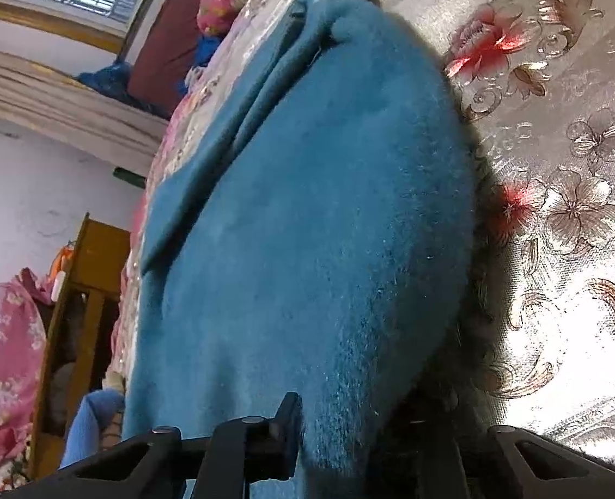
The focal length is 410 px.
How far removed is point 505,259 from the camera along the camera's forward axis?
4.84 inches

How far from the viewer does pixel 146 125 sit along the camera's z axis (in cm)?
238.0

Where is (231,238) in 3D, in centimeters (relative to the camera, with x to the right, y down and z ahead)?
(-5.7, -0.9, 30.7)

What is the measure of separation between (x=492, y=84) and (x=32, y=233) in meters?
2.512

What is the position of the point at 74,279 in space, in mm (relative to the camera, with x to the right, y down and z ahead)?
(-979, 95, 1506)

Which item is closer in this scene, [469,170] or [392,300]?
[392,300]

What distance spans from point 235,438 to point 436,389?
7.7 cm

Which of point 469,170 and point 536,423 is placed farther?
point 469,170

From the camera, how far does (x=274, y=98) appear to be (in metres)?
0.320

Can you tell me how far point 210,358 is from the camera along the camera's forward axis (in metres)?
0.250

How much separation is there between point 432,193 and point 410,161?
2.2cm

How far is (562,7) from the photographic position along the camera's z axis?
0.421ft

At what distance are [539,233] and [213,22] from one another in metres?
2.000

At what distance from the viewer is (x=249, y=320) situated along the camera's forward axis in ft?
0.732

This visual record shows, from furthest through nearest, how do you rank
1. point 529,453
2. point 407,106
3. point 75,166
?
point 75,166, point 407,106, point 529,453

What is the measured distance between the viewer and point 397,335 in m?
0.110

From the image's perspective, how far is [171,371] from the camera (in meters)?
0.344
